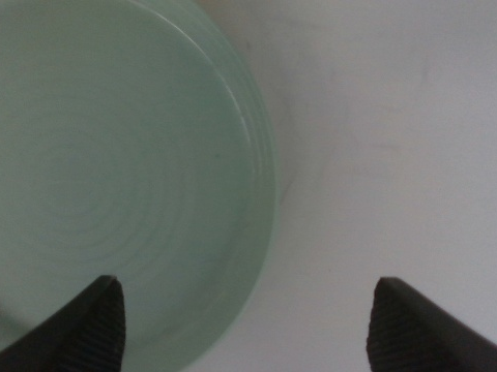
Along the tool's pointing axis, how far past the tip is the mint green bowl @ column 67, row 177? About 0.088 m along the axis.
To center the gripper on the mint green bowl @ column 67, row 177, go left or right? Left, I think.
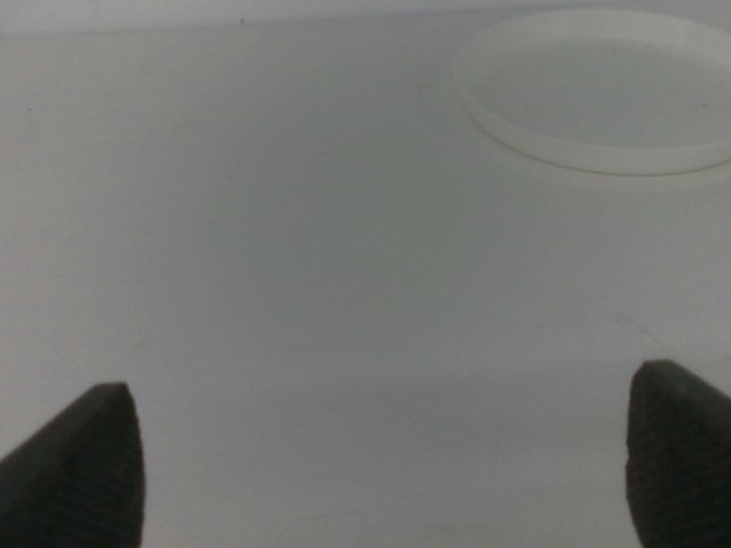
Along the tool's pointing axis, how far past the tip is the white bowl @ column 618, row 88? About 0.407 m along the axis.
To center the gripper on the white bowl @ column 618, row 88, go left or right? Right, I think.
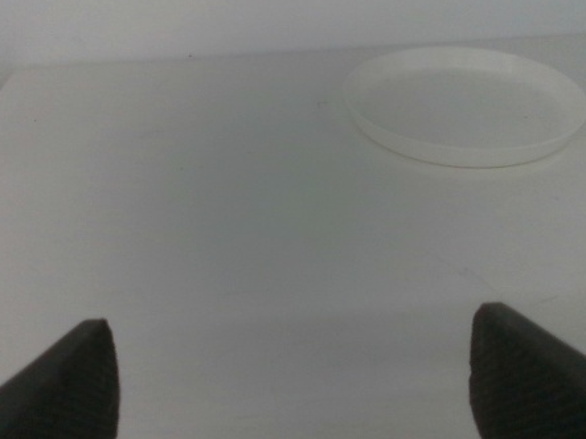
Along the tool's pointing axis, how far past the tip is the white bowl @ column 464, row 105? About 0.406 m along the axis.
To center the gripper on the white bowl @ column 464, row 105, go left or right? Right, I think.
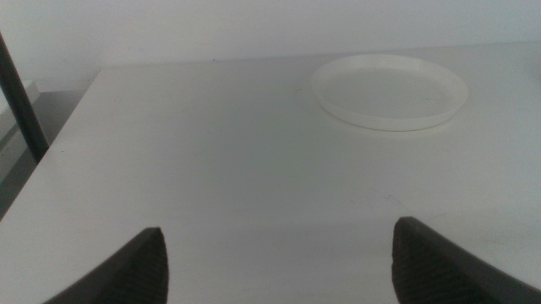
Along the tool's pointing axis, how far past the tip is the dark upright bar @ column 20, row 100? About 0.279 m along the axis.
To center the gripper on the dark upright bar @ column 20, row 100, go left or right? Left, I think.
